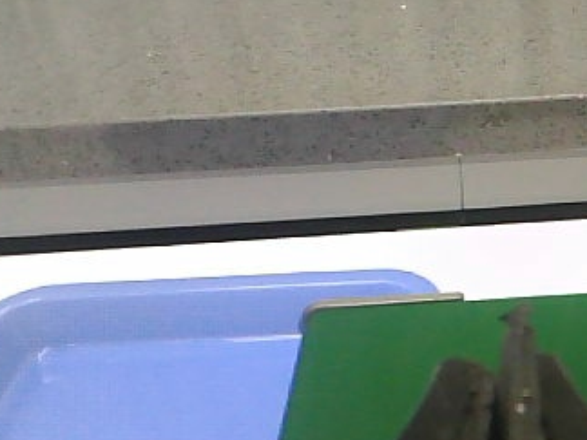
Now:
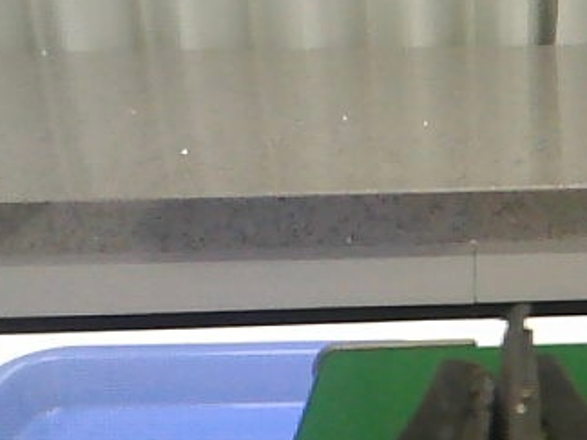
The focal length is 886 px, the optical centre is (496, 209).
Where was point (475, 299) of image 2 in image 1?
[461, 206]
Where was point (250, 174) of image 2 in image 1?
[221, 85]
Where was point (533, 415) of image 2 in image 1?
on the gripper
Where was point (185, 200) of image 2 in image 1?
[154, 121]
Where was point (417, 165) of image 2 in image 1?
[396, 67]
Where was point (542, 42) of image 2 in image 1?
out of view
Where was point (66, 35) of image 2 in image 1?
out of view
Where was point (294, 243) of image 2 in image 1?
[273, 160]
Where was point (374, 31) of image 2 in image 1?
out of view
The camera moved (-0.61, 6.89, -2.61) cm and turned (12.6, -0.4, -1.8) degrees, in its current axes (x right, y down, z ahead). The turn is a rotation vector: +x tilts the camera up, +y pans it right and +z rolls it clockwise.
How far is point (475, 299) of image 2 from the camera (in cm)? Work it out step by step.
Same point in image 1: (461, 206)
Lens distortion: small
Corrected for the turn = (461, 206) rotated by (-12.6, 0.4, 1.8) degrees = (463, 403)
Parallax in y = 403 − 299 = 104 px
Pixels from centre = 403 − 209 = 194 px
Depth = (focal length × move down − pixels from centre × move ahead) / parallax = (886 × 6.89 − 194 × (-2.61)) / 104 = (6104.54 − (-506.34)) / 104 = 6610.88 / 104 = 63.6 cm
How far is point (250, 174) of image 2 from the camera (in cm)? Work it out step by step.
Same point in image 1: (221, 85)
Lens distortion: small
Corrected for the turn = (221, 85) rotated by (-12.6, 0.4, 1.8) degrees = (231, 272)
Parallax in y = 272 − 174 = 98 px
Pixels from centre = 272 − 209 = 63 px
Depth = (focal length × move down − pixels from centre × move ahead) / parallax = (886 × 6.89 − 63 × (-2.61)) / 98 = (6104.54 − (-164.43)) / 98 = 6268.97 / 98 = 64.0 cm
